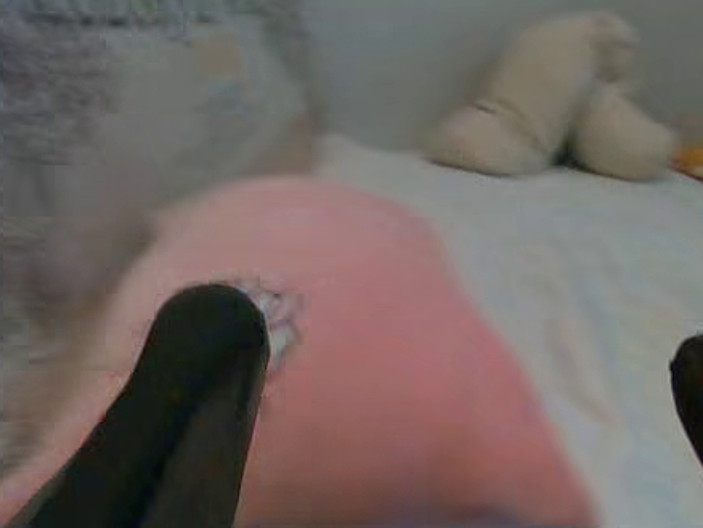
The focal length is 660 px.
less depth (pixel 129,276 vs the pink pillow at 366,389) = the pink pillow at 366,389
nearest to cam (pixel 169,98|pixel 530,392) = pixel 530,392
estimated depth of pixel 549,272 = 74.0 cm
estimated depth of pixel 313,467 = 27.8 cm
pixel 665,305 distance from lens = 67.2 cm
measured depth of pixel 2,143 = 40.3 cm
